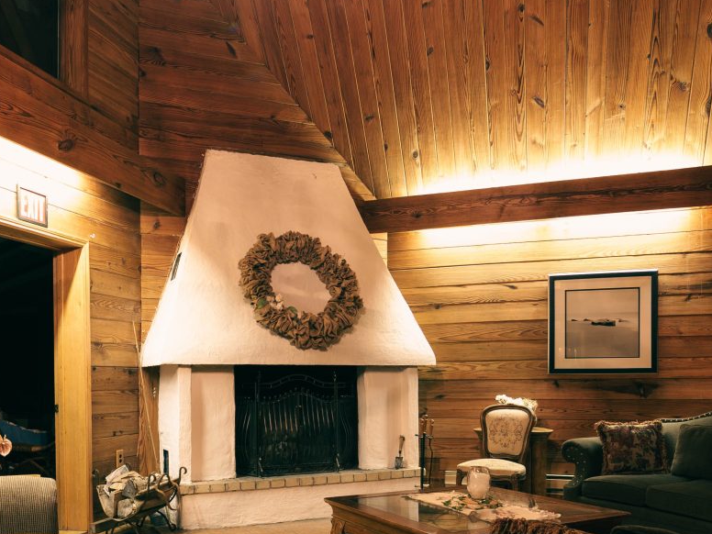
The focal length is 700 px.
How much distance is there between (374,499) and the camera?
328 cm

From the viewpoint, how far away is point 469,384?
5966 mm

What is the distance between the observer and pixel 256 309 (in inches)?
194

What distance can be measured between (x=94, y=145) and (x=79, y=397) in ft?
5.29

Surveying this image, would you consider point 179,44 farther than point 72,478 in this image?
Yes

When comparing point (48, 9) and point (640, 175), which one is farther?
point (640, 175)

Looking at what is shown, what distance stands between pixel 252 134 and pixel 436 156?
1519 millimetres

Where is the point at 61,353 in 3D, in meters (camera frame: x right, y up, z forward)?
(-1.96, -0.59, 4.43)

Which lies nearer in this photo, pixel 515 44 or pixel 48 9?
pixel 48 9

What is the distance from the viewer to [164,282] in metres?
5.12

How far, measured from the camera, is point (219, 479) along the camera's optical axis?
457cm

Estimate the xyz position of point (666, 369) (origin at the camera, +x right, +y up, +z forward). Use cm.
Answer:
(239, -85, 562)

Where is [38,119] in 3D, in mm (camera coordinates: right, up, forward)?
(-1797, 792, 3955)

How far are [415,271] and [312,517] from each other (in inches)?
94.8

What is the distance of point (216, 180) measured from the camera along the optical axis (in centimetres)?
519

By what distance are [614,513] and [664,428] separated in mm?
2085

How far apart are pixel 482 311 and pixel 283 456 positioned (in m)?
2.16

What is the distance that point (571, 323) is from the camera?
580cm

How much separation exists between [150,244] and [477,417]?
3034 mm

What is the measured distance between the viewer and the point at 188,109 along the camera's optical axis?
209 inches

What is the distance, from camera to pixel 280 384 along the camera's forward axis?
514 centimetres
